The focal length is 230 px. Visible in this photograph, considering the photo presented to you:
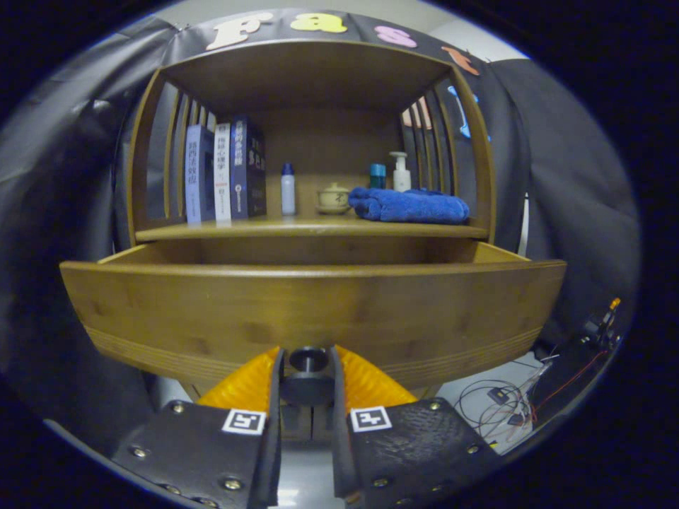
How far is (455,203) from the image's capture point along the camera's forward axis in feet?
1.109

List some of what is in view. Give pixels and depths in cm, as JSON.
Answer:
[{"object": "countertop", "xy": [309, 228], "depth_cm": 27.1}, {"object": "drawer knob", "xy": [308, 358], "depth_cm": 13.1}]

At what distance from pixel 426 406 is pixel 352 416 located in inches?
1.14

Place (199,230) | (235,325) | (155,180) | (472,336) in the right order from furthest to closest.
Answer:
1. (155,180)
2. (199,230)
3. (472,336)
4. (235,325)

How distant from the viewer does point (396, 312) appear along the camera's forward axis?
14.5 cm

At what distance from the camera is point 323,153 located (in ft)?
1.915

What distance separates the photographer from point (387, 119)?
1.896ft

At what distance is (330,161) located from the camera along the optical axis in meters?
0.592

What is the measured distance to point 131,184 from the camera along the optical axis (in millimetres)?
219

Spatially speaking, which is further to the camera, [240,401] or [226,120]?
[226,120]

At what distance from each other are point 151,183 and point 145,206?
1.258 feet

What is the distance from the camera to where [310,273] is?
0.132m

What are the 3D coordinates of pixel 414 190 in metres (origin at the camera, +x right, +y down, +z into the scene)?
(0.165, -0.159, 0.470)

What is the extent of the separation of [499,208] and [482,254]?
68.5cm

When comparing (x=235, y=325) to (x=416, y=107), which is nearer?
(x=235, y=325)

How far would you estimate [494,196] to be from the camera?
11.09 inches

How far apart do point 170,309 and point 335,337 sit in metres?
0.119

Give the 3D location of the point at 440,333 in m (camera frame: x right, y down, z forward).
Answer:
(0.079, 0.067, 0.156)
